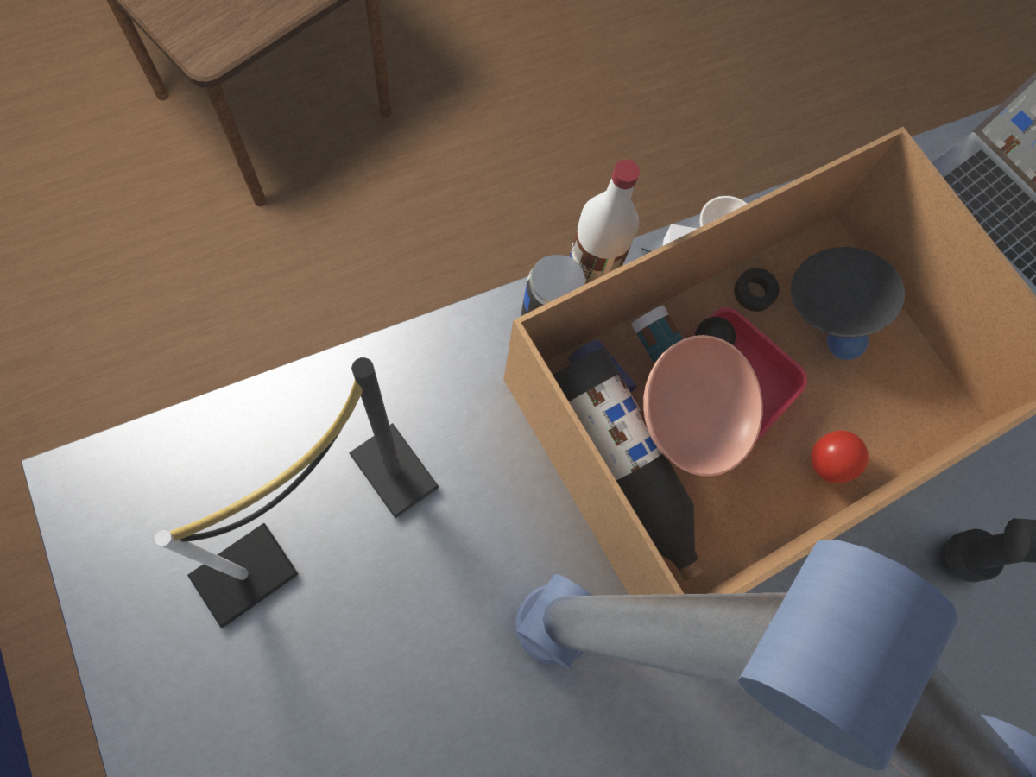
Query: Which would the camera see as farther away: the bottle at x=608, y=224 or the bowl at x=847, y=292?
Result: the bowl
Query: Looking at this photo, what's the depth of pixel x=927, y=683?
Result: 1.4 feet
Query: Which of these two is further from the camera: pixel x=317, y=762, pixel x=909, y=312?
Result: pixel x=909, y=312
